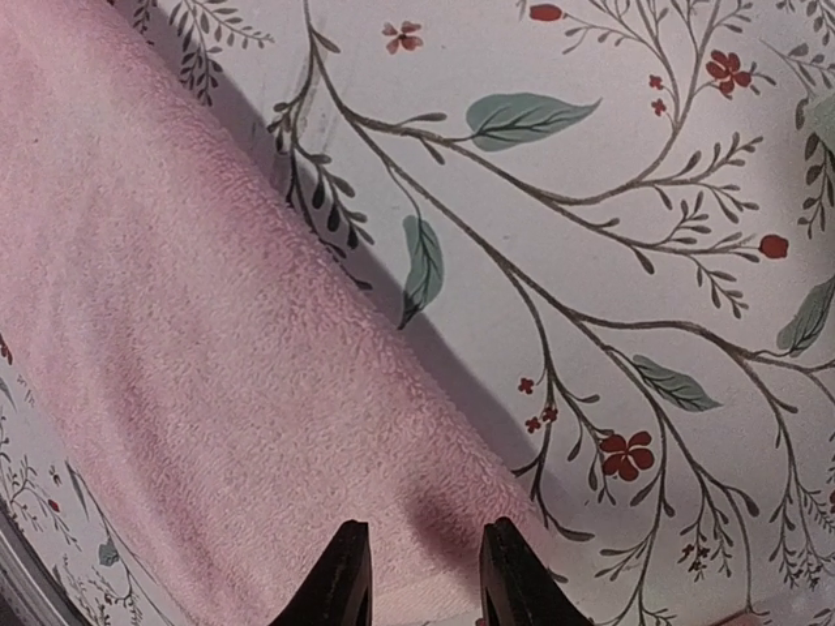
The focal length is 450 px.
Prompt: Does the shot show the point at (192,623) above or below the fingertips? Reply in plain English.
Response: In the shot, the point at (192,623) is below the fingertips.

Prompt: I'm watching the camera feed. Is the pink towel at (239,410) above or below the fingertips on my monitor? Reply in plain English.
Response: In the camera image, the pink towel at (239,410) is above the fingertips.

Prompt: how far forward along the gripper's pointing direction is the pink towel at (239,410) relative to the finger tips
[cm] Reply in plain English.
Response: Something like 3.2 cm.

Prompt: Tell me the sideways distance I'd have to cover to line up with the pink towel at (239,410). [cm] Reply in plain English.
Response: Roughly 5.3 cm left.

